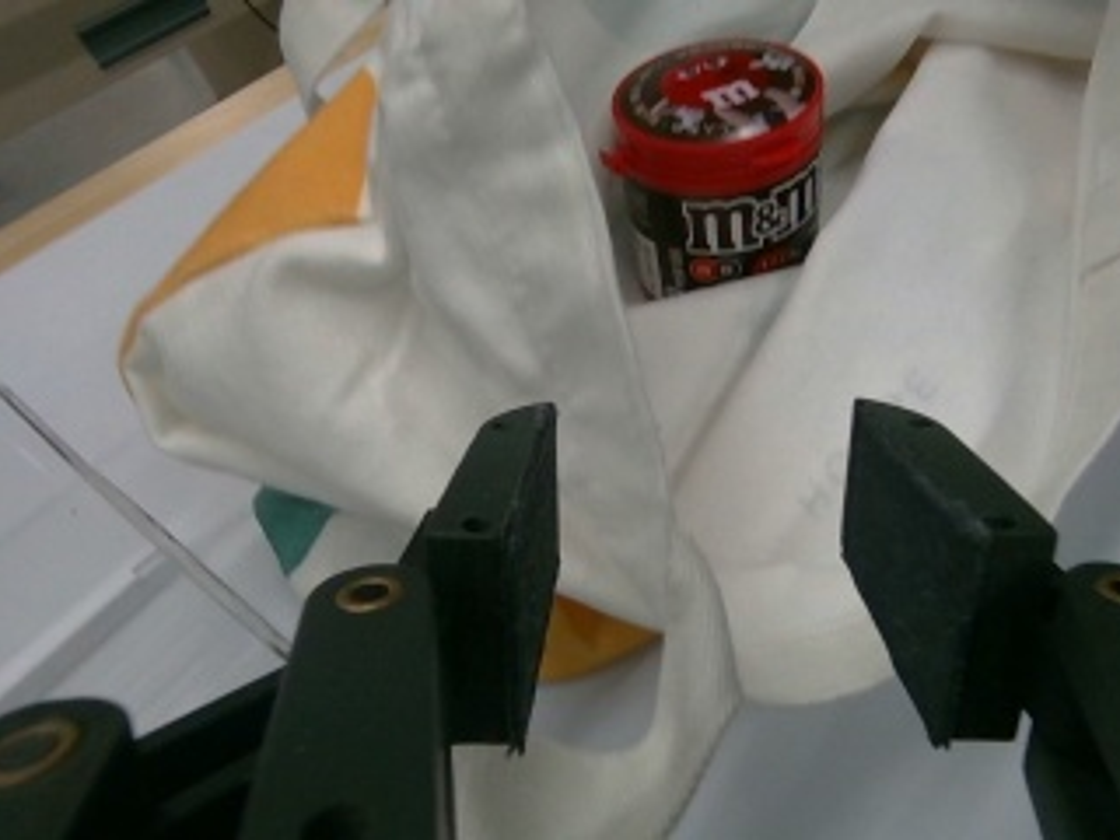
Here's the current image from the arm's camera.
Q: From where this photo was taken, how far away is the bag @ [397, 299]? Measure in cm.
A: 17.8 cm from the camera.
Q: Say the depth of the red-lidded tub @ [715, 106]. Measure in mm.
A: It's 217 mm away.
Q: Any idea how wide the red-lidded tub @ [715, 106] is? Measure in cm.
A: Close to 5.8 cm.
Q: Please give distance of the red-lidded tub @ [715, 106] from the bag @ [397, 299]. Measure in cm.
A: About 10.7 cm apart.
